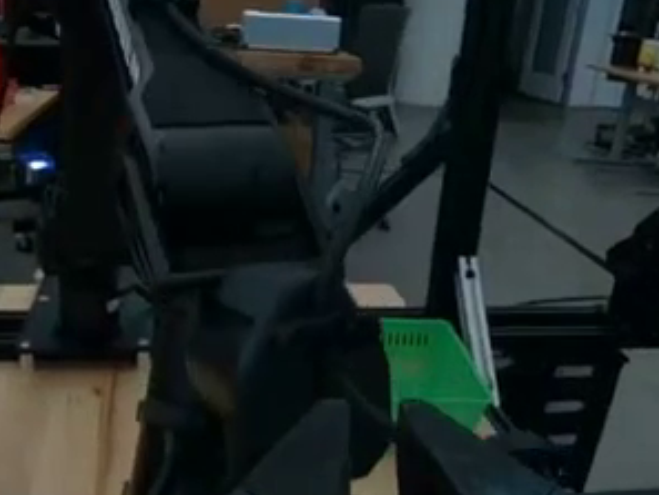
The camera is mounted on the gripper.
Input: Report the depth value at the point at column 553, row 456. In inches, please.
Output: Roughly 24.6 in
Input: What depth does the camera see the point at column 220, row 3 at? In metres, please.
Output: Roughly 2.720 m
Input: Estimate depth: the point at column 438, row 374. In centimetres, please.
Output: Roughly 71.2 cm
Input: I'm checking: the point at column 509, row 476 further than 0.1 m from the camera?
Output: No
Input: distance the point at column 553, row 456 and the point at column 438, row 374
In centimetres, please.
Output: Roughly 13.8 cm
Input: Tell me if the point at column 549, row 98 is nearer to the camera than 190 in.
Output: No
